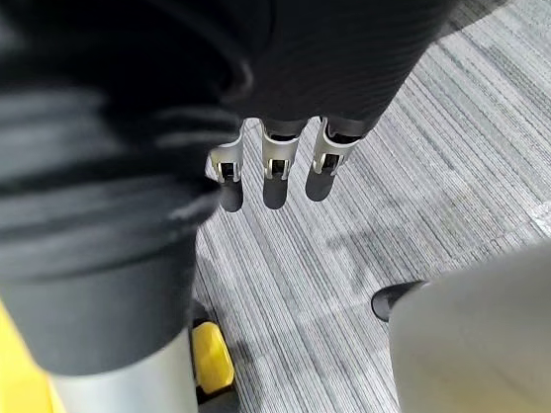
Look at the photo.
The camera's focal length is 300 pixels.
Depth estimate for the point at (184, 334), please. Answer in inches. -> 2.4 inches.
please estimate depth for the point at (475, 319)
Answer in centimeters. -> 12.9 centimeters.
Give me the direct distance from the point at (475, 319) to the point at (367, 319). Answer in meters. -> 0.442 meters.
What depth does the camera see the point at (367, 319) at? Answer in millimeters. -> 536 millimeters.
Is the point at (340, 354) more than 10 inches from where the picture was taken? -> Yep.
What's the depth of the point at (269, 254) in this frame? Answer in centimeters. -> 61.6 centimeters.
